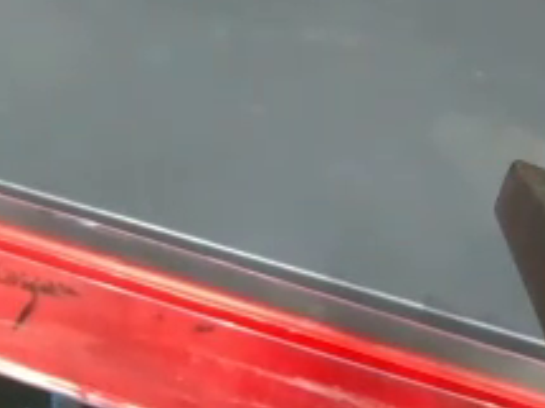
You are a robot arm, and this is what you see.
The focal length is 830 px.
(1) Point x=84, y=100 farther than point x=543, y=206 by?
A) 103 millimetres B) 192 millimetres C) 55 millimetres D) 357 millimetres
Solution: A
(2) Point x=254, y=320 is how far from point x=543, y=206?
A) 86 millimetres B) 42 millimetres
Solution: A
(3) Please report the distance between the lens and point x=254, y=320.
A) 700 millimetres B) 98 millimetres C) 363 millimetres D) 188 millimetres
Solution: D
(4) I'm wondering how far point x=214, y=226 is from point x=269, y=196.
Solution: 18 millimetres.
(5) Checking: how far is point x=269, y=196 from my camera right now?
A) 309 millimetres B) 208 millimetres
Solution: B
